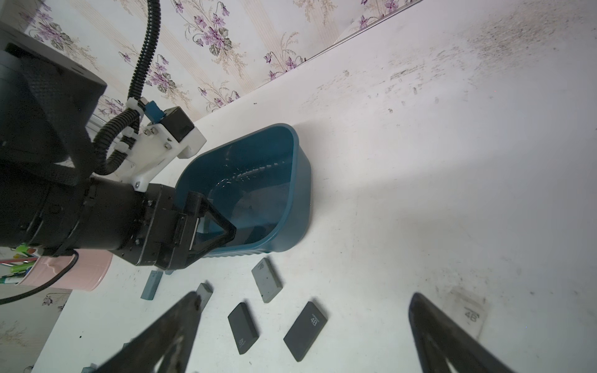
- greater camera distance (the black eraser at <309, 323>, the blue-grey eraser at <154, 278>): The blue-grey eraser.
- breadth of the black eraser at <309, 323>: 26 millimeters.
